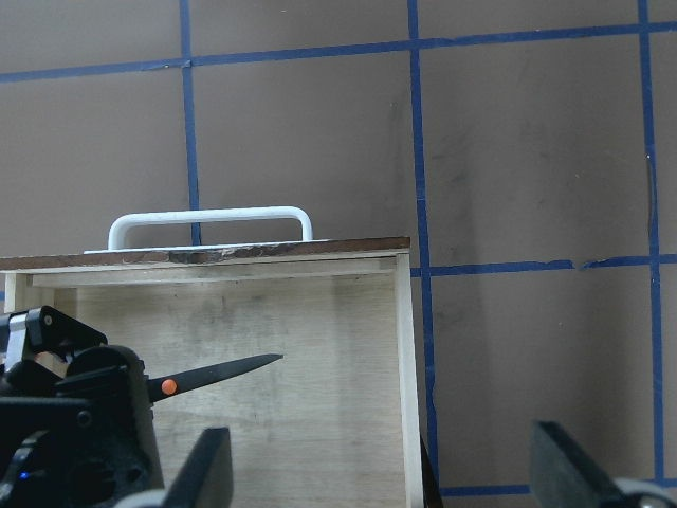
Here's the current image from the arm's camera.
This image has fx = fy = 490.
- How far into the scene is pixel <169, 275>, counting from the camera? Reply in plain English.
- Maybe 394 mm.
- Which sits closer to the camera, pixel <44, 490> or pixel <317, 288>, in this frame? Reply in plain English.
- Pixel <44, 490> sits closer.
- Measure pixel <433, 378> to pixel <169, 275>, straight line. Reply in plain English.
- ~293 mm
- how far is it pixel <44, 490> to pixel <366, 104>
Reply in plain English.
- About 439 mm, straight-line.
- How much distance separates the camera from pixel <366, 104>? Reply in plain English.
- Close to 517 mm.
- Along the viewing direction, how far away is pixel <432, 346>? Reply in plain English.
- It's roughly 522 mm from the lens.
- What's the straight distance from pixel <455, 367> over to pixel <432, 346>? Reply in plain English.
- Somewhere around 33 mm.
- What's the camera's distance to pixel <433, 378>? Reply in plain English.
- About 523 mm from the camera.
